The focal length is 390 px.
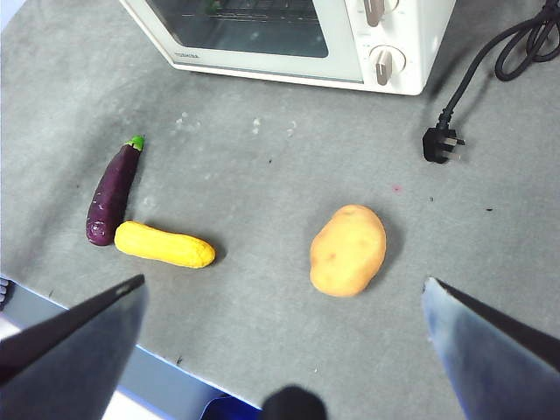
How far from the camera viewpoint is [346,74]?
0.448 meters

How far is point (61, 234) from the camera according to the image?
0.553 m

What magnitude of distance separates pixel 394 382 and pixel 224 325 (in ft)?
0.589

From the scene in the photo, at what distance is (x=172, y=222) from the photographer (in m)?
0.501

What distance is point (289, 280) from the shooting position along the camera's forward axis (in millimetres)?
420

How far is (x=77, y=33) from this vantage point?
770 millimetres

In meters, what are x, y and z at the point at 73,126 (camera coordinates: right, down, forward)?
(-0.350, -0.135, 0.649)

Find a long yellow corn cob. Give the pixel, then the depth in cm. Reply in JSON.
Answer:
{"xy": [164, 244], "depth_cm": 44.4}

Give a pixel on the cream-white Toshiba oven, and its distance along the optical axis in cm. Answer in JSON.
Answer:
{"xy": [297, 36], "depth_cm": 42.4}

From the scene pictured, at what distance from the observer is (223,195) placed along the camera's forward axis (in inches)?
19.43

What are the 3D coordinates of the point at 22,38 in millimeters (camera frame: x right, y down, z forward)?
(-562, -361, 835)

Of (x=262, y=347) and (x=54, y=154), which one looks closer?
(x=262, y=347)

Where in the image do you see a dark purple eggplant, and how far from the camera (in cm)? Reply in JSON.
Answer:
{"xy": [112, 193], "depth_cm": 51.2}

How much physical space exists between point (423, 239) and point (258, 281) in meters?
0.178

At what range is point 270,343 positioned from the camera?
0.399m

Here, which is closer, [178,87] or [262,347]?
[262,347]

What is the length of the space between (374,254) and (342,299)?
0.221 feet

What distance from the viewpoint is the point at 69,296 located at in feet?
1.648

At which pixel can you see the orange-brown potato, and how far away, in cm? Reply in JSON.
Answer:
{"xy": [349, 249], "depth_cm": 35.3}

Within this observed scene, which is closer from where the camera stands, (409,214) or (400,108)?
(409,214)

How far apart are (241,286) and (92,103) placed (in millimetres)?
439
